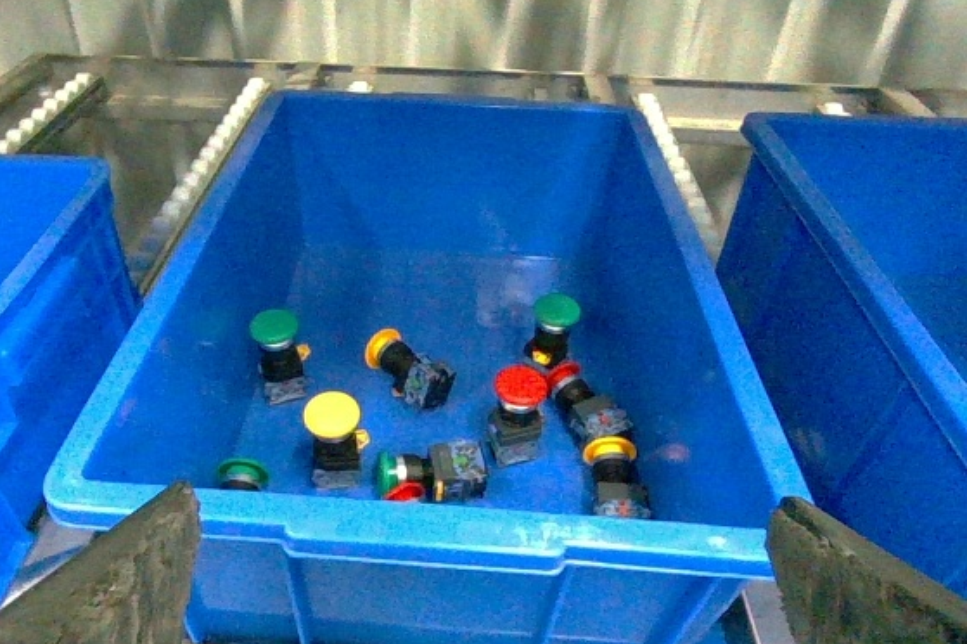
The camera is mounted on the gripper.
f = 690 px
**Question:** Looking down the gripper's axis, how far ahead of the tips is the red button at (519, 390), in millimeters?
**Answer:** 348

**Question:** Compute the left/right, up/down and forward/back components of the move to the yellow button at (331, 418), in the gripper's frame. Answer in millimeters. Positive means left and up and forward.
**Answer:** 65, -208, 320

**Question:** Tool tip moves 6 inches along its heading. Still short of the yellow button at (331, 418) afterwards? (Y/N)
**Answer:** Y

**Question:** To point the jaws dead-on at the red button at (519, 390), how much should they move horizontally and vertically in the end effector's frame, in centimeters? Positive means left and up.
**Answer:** -7.0, -20.4

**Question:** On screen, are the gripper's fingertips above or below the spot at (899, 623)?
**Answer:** above

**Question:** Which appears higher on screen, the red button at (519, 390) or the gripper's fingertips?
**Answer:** the red button at (519, 390)

